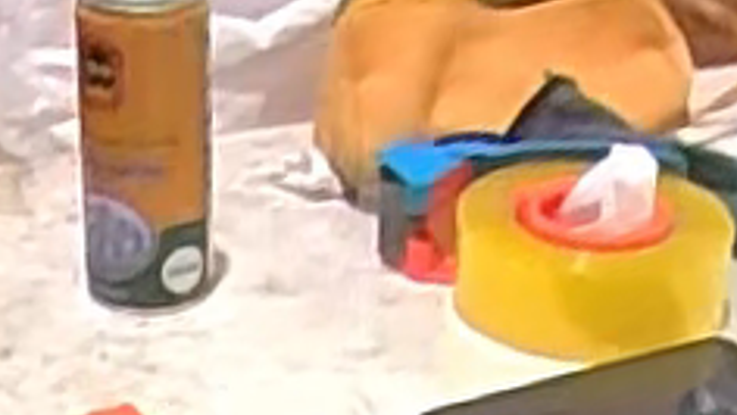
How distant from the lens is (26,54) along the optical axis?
3.668 feet

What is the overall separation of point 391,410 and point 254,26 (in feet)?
1.259

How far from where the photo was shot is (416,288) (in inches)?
38.12

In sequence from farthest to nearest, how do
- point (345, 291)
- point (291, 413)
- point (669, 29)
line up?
point (669, 29) > point (345, 291) > point (291, 413)

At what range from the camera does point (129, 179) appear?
0.906 m

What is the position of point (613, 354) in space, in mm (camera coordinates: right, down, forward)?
(113, 68, 893)

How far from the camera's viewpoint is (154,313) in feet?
3.060

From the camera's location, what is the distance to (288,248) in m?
1.007

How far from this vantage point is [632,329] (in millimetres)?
899

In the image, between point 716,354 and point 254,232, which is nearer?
point 716,354

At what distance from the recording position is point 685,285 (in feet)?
2.997

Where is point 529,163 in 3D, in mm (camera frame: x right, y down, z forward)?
(80, -22, 966)

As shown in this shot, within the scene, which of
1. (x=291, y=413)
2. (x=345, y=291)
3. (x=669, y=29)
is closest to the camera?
(x=291, y=413)

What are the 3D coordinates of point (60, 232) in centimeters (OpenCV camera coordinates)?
(-16.9, 1.4, 103.5)

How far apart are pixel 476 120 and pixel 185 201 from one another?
0.674 feet

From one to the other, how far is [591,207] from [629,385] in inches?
3.88

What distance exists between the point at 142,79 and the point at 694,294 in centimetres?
27.9

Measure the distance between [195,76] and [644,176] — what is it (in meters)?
0.223

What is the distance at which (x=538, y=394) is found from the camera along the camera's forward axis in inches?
33.88

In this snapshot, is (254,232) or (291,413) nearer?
(291,413)

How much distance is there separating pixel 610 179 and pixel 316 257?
0.166 meters

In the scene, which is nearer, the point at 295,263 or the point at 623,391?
the point at 623,391

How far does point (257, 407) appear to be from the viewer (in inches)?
33.95
